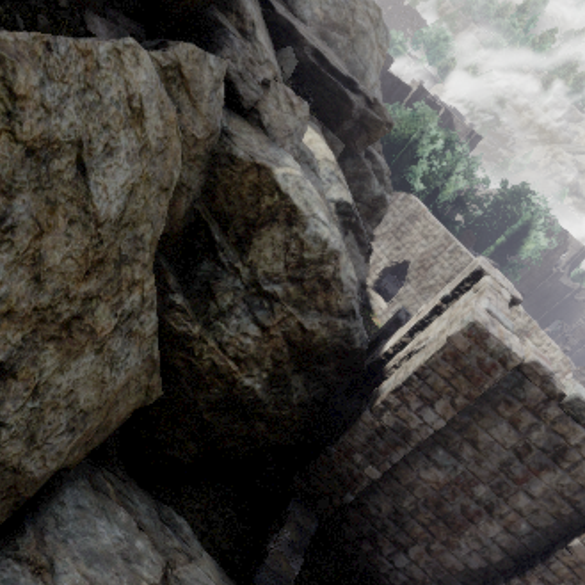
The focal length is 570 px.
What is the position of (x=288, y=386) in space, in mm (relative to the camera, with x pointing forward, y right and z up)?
(12947, -101, -2226)

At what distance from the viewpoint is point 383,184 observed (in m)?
23.5

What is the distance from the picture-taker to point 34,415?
7.45 m

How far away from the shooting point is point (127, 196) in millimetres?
8218

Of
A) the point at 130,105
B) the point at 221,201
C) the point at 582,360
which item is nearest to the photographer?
the point at 130,105

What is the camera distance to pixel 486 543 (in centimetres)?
1287

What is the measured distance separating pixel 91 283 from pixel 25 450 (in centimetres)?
253

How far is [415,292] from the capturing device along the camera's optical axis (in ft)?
120

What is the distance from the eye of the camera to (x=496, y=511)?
12.6 m

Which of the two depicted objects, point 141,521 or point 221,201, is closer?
point 141,521

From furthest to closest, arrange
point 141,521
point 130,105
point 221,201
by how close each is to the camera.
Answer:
point 221,201
point 141,521
point 130,105

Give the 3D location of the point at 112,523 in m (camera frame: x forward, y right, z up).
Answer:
(8.91, -3.03, -3.90)

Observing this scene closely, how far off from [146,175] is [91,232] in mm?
1327

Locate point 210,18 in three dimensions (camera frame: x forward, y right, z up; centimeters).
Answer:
(1372, -189, 597)

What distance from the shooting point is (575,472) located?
11.9m

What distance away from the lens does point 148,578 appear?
8.58m

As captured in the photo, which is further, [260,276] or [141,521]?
[260,276]

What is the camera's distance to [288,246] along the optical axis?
38.6 feet

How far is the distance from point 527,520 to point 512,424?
2.40 meters

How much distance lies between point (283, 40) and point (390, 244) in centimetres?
2102

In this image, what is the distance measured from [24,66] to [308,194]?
6666 millimetres

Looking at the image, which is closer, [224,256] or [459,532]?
[224,256]

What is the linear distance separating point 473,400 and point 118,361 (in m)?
7.56
